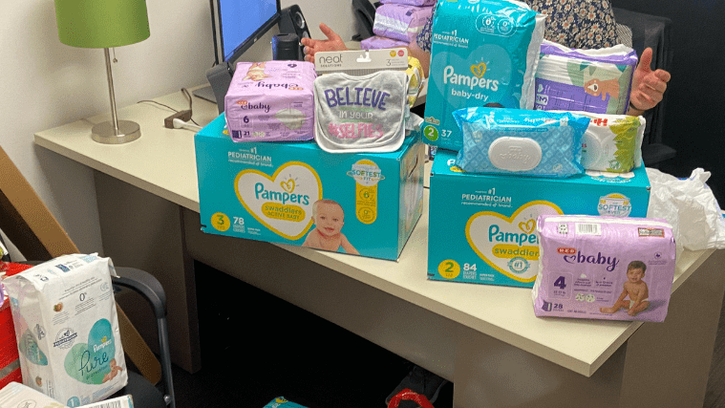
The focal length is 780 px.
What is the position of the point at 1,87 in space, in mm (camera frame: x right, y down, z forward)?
(-1050, -340, 2314)

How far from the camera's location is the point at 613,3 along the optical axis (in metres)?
3.51

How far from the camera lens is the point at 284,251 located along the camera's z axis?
7.17ft

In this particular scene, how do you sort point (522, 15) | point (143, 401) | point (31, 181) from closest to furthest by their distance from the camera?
point (522, 15)
point (143, 401)
point (31, 181)

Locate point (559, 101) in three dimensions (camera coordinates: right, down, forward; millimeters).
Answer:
(414, -215, 1624)

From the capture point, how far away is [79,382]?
168 centimetres

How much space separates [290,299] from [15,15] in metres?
1.14

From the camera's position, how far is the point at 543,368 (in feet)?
5.42

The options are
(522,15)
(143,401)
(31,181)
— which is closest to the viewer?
(522,15)

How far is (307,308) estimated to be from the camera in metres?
2.24

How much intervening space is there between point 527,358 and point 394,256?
36cm

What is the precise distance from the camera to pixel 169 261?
2.53 metres

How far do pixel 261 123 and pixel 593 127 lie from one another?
0.67m

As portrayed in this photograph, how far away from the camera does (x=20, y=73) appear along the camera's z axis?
235cm

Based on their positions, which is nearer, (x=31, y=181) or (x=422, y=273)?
(x=422, y=273)

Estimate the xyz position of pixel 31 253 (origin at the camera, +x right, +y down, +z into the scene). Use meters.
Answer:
(-0.91, 0.14, 2.19)

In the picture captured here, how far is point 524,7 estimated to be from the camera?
1.57m

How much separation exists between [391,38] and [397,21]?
0.10m

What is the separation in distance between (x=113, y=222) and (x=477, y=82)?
1.53 m

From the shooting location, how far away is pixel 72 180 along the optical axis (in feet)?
8.49

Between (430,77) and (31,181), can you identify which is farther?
(31,181)

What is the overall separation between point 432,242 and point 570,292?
0.29 meters

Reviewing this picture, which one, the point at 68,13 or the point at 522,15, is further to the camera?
the point at 68,13
